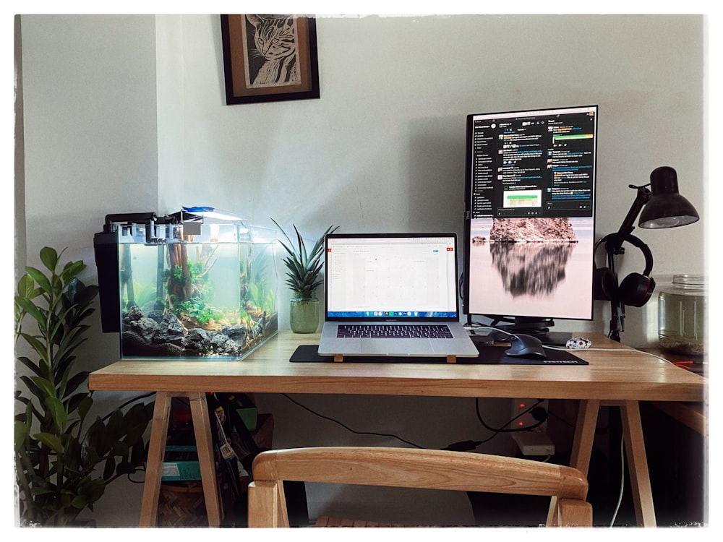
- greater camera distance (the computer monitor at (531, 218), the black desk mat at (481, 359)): the computer monitor
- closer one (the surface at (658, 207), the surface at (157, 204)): the surface at (658, 207)
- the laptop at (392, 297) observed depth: 1.38m
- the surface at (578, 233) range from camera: 1.31m
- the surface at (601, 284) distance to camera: 1.35m
